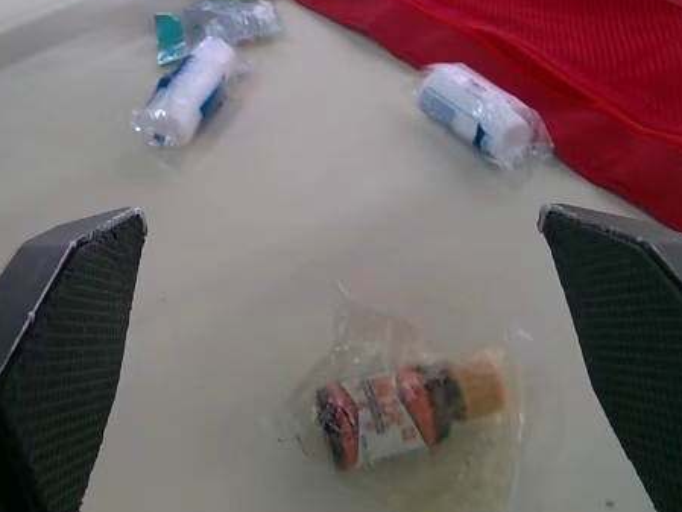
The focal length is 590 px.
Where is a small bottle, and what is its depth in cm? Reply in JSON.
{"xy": [385, 415], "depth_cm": 19.5}
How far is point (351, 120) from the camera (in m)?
0.348
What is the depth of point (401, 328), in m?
0.236
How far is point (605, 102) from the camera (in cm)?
30.4
